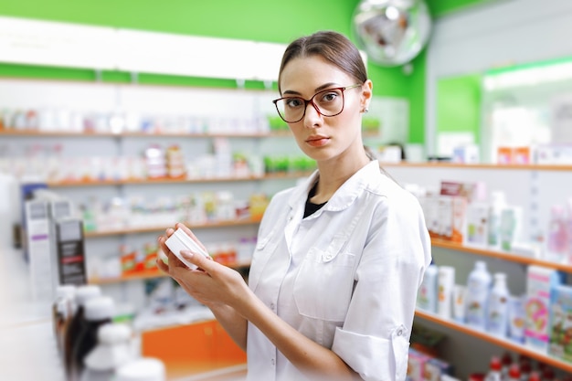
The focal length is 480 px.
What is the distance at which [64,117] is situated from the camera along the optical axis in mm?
4488

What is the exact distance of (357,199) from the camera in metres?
1.19

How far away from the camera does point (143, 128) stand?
482 cm

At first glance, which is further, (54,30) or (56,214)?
(54,30)

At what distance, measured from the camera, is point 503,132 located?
5602 mm

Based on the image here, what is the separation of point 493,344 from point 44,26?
15.3ft

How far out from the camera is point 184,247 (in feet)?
3.38

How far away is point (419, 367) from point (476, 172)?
1.40 meters

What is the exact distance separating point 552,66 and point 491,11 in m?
0.95

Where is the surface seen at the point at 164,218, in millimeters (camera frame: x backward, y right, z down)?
(-4941, -1254, 291)

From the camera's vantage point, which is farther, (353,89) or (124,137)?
(124,137)

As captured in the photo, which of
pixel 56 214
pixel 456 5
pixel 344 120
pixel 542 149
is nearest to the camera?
pixel 344 120

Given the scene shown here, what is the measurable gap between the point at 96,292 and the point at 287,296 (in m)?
0.44

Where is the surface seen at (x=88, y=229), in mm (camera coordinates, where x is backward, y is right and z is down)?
(-4555, -1875, 372)

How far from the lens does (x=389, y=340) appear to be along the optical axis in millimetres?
1059

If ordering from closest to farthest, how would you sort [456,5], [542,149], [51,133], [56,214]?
[56,214] → [542,149] → [51,133] → [456,5]

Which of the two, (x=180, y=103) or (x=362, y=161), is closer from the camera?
(x=362, y=161)

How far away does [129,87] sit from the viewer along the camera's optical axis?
495cm

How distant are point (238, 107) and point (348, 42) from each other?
4424 millimetres

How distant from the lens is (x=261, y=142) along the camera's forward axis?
18.6 ft

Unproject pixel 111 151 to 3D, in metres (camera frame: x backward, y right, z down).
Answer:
(-4.91, -1.79, -0.40)

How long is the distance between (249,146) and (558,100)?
3527 millimetres

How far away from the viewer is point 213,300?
42.0 inches
